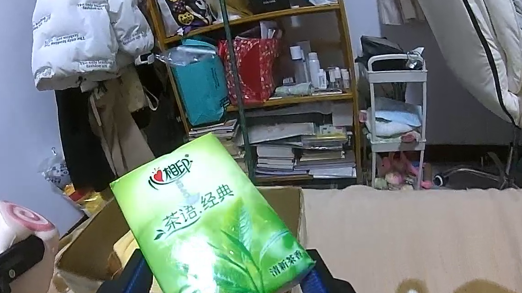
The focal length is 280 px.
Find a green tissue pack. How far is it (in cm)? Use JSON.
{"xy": [211, 239], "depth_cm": 10.3}
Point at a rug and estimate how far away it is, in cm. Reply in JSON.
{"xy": [455, 267], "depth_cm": 24.6}
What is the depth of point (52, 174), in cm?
104.0
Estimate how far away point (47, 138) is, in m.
1.09
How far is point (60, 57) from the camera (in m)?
0.67
